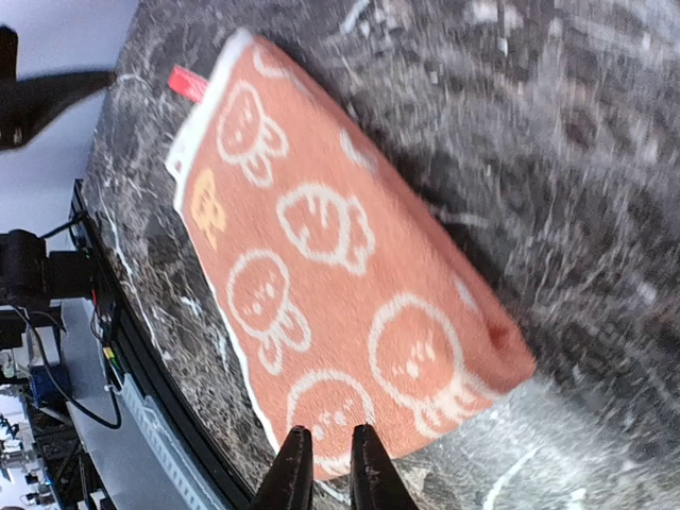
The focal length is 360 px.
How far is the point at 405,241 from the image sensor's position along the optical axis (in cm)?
13.9

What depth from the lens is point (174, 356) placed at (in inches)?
11.31

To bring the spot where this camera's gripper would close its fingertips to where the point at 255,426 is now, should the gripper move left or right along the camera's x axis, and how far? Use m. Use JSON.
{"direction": "left", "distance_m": 0.051}

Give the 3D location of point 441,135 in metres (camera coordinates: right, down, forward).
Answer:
(0.048, -0.052, 0.146)

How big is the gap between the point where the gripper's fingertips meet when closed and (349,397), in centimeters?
6.5

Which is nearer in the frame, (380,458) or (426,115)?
(380,458)

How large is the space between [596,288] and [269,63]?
18.9 centimetres

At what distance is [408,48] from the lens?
6.04 inches

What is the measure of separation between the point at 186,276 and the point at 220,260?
7.4 cm

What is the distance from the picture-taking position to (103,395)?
431mm

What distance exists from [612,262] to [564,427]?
0.221 feet

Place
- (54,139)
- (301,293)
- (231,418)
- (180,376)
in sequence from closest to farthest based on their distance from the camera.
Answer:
(301,293) → (231,418) → (180,376) → (54,139)

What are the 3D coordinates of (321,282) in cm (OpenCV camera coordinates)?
(-0.4, 1.2, 16.8)

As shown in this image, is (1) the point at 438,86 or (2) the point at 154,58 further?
(2) the point at 154,58

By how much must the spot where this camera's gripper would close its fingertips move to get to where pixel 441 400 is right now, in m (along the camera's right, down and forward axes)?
(0.043, 0.004, 0.035)

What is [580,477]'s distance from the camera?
0.349 feet

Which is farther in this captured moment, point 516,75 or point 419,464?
point 419,464

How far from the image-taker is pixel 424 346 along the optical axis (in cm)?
13.5

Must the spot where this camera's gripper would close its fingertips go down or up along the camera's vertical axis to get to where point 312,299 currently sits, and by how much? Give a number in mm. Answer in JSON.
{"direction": "up", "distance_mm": 32}

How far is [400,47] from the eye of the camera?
0.156 m

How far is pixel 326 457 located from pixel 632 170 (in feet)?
0.453

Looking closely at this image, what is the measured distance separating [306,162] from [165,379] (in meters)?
0.253

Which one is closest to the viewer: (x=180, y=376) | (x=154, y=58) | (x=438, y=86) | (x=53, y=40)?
(x=438, y=86)

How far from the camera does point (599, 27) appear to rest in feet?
0.324

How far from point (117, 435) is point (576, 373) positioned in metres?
0.536

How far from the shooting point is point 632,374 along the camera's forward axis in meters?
0.098

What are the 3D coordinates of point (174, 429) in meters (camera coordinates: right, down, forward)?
(-0.148, 0.166, 0.299)
